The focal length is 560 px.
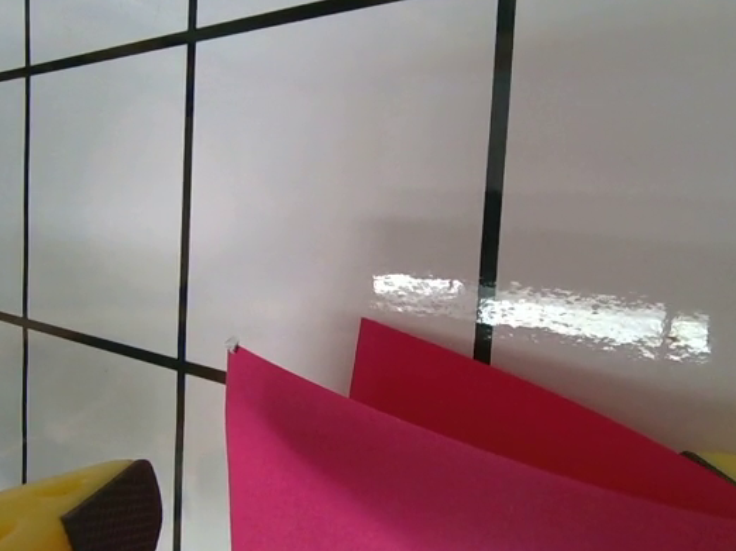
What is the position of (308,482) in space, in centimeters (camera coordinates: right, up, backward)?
(-1.2, -4.1, -11.1)

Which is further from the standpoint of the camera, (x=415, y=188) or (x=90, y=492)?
(x=415, y=188)

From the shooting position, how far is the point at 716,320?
3.64 inches

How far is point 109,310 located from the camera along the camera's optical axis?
198 millimetres

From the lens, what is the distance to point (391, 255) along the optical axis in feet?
0.43

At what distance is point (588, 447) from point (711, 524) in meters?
0.03

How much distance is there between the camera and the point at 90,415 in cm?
20.8

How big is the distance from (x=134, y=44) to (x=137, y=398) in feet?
0.38

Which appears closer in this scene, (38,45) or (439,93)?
(439,93)

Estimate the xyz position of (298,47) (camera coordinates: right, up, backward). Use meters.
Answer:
(-0.018, 0.059, -0.145)

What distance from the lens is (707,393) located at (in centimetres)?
9.4

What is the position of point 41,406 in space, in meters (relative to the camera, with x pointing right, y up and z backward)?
(-0.131, -0.053, -0.229)

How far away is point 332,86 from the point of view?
139mm

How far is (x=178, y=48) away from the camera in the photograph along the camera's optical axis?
17.3cm

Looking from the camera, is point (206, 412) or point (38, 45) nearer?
point (206, 412)

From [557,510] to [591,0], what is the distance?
92 millimetres

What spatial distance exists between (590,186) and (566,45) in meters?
0.03

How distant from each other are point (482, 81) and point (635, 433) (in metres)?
0.08

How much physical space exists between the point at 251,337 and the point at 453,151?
0.254 ft

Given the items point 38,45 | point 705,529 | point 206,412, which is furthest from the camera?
point 38,45

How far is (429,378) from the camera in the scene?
12.3 centimetres

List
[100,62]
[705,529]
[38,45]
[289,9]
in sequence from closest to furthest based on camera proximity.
[705,529] < [289,9] < [100,62] < [38,45]

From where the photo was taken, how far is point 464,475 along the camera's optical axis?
9.5 centimetres
